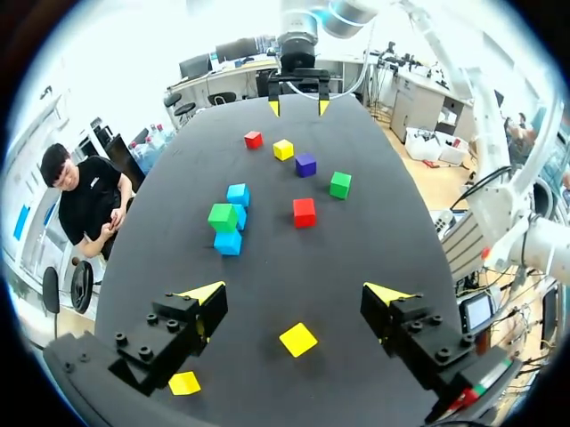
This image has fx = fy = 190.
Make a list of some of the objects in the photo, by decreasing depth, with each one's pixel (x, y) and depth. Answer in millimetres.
- black stool: [183, 111]; 1815 mm
- plastic water bottle: [167, 135]; 1529 mm
- white plastic bin: [419, 149]; 1454 mm
- black office chair: [220, 98]; 1426 mm
- plastic water bottle: [141, 149]; 1369 mm
- red cube: [253, 140]; 402 mm
- yellow cube: [283, 149]; 364 mm
- purple cube: [305, 164]; 327 mm
- blue cube: [239, 194]; 296 mm
- green cube: [340, 182]; 295 mm
- blue cube: [241, 213]; 285 mm
- red cube: [304, 210]; 268 mm
- blue cube: [227, 244]; 245 mm
- green cube: [223, 218]; 234 mm
- yellow cube: [297, 339]; 170 mm

